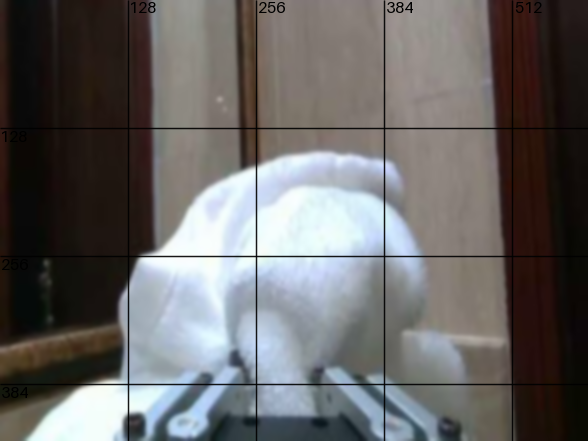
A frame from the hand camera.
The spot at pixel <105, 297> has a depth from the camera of 132 centimetres.
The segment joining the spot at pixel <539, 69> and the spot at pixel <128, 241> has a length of 100 centimetres.
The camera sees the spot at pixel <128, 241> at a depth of 126 centimetres.
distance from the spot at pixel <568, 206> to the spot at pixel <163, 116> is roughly 83 centimetres
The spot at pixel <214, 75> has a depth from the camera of 103 centimetres.
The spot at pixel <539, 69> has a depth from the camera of 68 centimetres.
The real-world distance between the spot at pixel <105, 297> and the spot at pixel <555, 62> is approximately 115 centimetres.
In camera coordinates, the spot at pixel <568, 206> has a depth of 75 centimetres.
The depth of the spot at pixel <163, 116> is 110 centimetres.
